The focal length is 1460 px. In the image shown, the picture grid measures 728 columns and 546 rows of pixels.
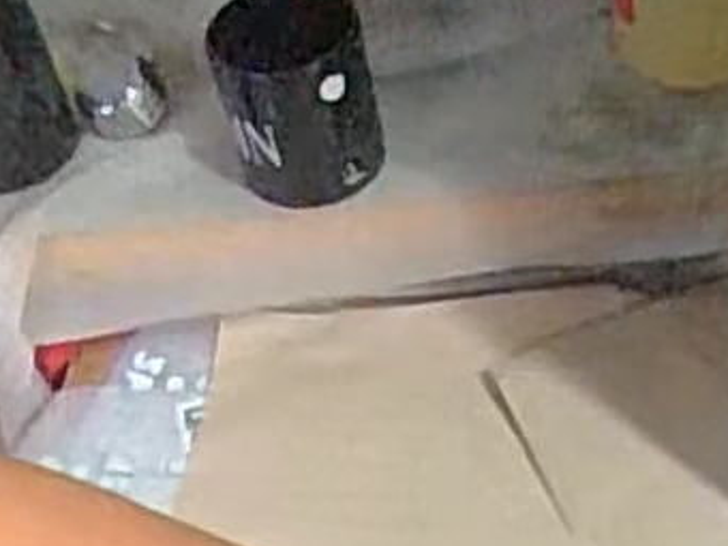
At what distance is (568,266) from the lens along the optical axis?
862 millimetres

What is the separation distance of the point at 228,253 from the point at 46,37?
0.609 feet

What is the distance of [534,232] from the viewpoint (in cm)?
82.0

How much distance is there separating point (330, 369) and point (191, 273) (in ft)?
0.370

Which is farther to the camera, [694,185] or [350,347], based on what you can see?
[350,347]

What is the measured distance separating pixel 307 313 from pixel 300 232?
7.5 cm

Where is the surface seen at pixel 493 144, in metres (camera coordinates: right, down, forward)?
(0.078, -0.077, 0.871)

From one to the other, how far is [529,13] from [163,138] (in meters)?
0.236

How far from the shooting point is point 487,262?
824 millimetres

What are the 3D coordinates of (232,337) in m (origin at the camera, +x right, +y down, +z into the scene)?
(-0.080, 0.039, 0.906)

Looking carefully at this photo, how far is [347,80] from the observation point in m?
0.765

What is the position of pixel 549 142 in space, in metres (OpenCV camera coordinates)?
(0.109, -0.077, 0.851)

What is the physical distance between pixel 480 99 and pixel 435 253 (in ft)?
0.355

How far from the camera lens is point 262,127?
79.9cm

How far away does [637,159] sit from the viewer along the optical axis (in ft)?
2.645

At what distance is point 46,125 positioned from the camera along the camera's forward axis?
878mm

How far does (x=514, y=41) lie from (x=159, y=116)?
0.222m

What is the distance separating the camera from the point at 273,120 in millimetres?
792

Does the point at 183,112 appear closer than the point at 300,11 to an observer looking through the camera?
No

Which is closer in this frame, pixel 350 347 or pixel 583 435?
pixel 583 435

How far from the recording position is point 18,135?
2.883 ft
